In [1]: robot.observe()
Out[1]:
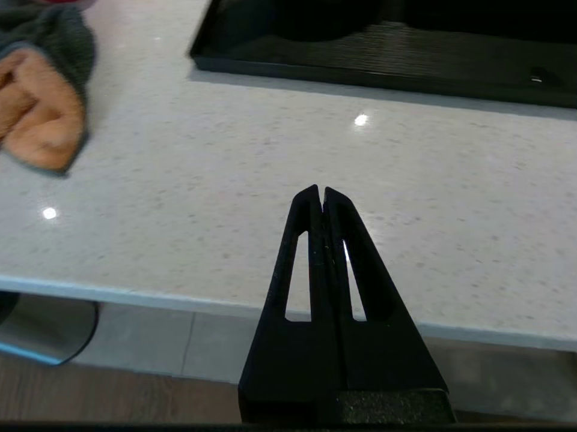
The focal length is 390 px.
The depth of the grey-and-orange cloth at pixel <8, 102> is 312 millimetres.
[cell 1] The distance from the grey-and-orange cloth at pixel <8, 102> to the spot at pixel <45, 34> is 68 millimetres.
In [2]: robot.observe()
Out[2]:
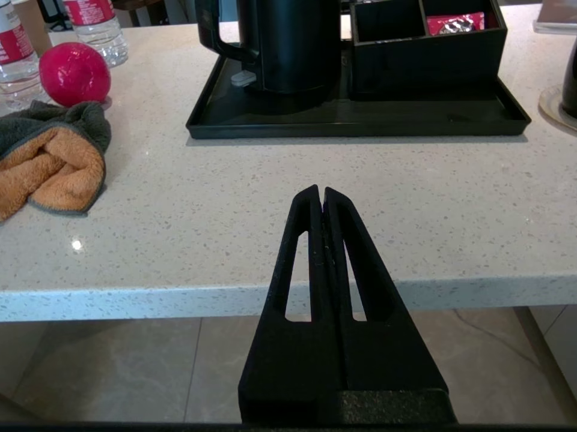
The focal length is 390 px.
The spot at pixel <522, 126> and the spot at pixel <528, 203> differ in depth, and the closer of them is the spot at pixel <528, 203>.
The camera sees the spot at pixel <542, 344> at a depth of 1057 millimetres.
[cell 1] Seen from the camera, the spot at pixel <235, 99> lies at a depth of 329 millimetres.
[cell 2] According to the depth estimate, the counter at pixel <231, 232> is 331 millimetres from the camera.
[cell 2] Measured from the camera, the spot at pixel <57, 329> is 1197 millimetres away.
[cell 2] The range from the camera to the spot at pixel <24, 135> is 394 millimetres.
